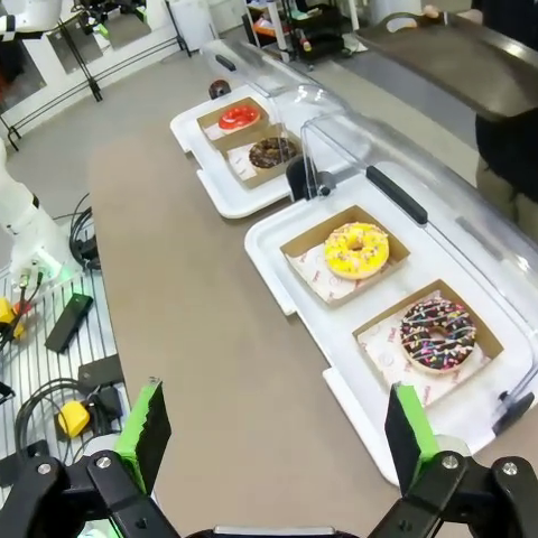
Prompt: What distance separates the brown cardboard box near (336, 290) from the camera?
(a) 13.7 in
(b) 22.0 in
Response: b

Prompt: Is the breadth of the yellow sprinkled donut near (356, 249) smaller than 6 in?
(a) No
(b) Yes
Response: b

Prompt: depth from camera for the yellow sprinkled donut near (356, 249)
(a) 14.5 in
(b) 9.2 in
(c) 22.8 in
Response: c

